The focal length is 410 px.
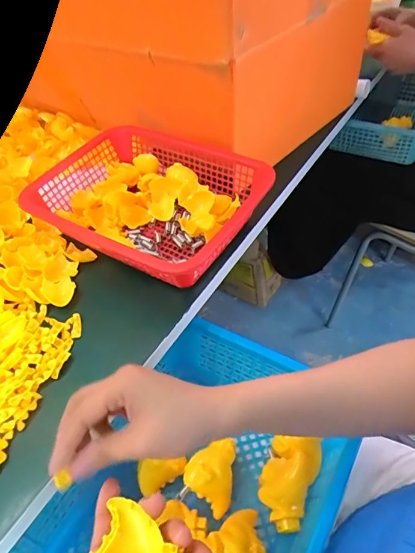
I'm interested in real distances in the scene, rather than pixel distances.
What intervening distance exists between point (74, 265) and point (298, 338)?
0.94 metres

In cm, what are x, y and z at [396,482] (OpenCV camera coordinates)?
(21.0, 22.8, 45.3)

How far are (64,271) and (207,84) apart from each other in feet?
0.98

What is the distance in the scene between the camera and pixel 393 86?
3.352 feet

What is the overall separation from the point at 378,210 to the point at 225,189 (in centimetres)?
55.1

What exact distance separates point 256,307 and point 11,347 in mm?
1059

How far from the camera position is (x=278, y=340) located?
1330 mm

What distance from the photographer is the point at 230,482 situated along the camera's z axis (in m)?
0.43

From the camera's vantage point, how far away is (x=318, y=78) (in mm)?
807

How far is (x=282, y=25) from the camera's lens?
2.382 ft

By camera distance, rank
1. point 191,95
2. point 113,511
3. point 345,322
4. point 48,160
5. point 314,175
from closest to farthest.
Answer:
point 113,511, point 191,95, point 48,160, point 314,175, point 345,322

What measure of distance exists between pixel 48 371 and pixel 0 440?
0.245 ft

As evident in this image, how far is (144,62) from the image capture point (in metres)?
0.53

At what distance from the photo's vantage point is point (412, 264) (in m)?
1.49

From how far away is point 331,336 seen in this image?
129.8cm

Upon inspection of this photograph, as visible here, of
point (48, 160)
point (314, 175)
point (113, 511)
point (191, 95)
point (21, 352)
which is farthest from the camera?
point (314, 175)

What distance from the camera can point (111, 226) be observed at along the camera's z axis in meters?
0.56

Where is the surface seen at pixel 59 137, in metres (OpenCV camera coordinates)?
(-0.267, -0.252, 0.740)

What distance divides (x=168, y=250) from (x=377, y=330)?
1.03 meters

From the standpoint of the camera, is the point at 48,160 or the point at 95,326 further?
the point at 48,160

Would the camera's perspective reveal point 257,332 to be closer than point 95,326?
No

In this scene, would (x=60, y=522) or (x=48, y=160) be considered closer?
(x=60, y=522)

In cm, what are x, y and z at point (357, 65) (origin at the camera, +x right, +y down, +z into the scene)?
(27.5, -38.7, 75.0)
